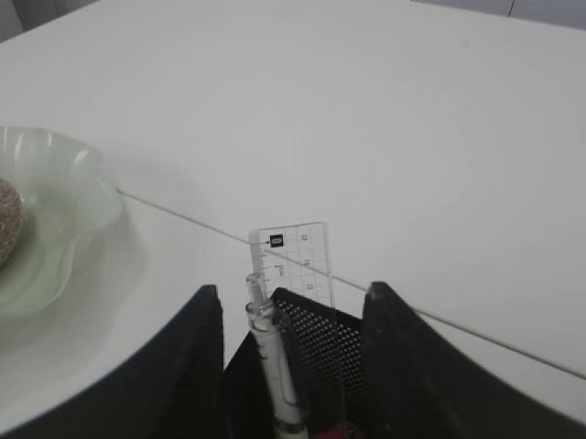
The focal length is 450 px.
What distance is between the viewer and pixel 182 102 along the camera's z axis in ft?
1.64

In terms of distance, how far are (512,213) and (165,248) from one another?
0.28 meters

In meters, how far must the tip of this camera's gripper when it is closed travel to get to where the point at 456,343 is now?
0.20

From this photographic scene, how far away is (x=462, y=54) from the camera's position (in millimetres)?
590

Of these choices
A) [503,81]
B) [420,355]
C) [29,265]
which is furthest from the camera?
[503,81]

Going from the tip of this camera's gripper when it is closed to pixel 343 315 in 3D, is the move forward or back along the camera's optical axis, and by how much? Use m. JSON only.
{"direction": "forward", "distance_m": 0.053}

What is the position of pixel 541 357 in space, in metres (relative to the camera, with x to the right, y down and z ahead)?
(0.151, 0.095, 0.278)

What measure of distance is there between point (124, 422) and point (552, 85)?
59.2cm

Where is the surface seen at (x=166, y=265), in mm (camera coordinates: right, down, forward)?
(-94, 46, 330)

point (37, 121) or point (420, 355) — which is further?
point (37, 121)

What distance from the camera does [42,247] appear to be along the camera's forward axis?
341 mm

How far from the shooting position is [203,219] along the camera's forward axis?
365 mm

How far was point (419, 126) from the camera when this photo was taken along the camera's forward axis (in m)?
0.47

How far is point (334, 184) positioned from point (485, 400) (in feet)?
1.09

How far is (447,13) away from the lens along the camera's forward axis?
0.70 meters

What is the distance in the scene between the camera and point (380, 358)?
101 millimetres

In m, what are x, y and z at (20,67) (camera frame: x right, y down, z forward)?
(-0.342, -0.169, 0.565)

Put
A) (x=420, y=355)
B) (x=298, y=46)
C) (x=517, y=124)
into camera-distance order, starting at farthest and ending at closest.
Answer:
(x=298, y=46), (x=517, y=124), (x=420, y=355)

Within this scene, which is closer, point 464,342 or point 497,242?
point 464,342

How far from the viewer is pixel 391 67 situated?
564mm

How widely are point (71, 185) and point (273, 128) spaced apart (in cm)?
19.7

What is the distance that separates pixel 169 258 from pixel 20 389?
4.68 inches

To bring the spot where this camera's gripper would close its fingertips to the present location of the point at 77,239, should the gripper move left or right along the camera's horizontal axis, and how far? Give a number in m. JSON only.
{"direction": "left", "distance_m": 0.135}

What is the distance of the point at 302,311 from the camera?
17.6 cm

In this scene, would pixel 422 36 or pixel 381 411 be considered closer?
pixel 381 411

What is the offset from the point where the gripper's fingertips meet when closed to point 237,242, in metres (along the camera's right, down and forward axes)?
(-0.043, 0.005, 0.224)

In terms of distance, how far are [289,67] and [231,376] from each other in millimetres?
467
